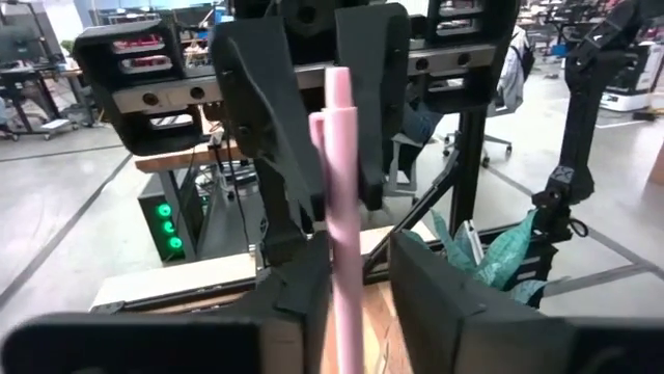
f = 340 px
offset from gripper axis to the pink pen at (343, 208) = left 0.7 centimeters, up 1.6 centimeters
